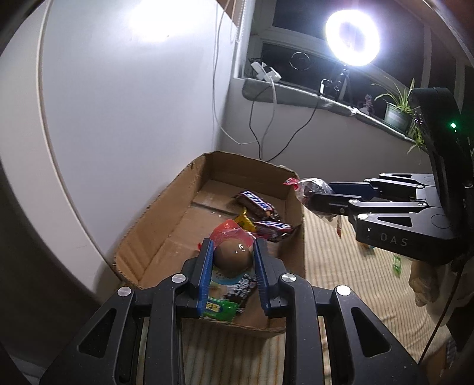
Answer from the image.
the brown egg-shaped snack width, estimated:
2.3 centimetres
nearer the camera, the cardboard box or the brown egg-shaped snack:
the brown egg-shaped snack
